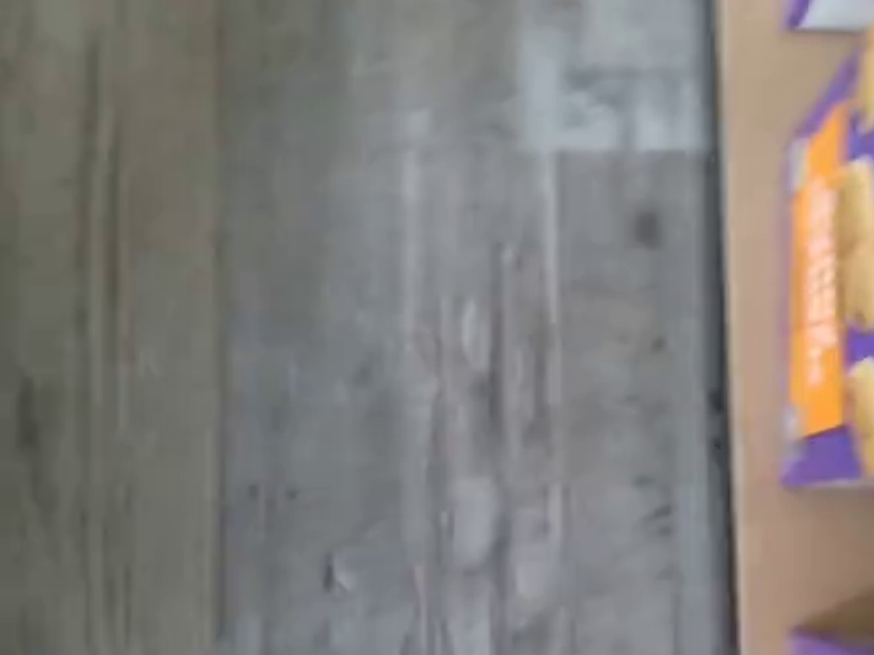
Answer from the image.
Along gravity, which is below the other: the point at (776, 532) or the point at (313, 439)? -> The point at (313, 439)
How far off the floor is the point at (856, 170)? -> Roughly 166 mm
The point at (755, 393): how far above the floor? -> Roughly 67 mm
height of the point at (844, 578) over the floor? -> Roughly 68 mm
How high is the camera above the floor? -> Roughly 458 mm
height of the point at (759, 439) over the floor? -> Roughly 67 mm
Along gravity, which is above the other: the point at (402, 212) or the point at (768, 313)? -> The point at (768, 313)
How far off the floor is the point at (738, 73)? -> Roughly 67 mm
